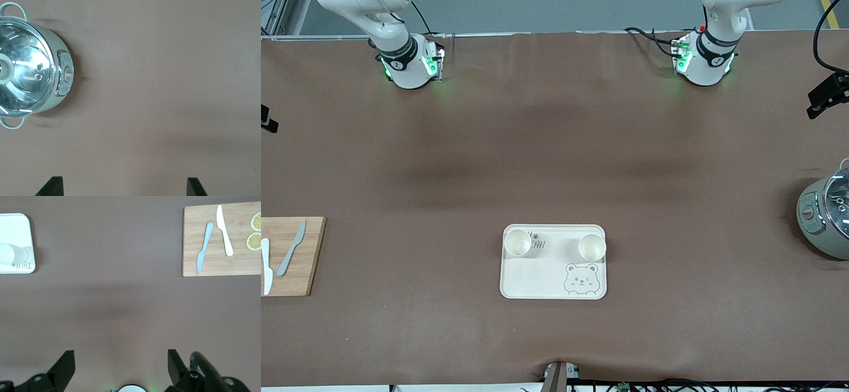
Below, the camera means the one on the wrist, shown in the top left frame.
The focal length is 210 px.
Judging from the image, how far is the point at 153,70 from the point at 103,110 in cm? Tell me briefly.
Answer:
Looks like 19.1 cm.
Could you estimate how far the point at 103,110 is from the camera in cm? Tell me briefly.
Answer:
Approximately 64.4 cm.
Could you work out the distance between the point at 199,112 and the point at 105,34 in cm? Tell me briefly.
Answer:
roughly 35.8 cm
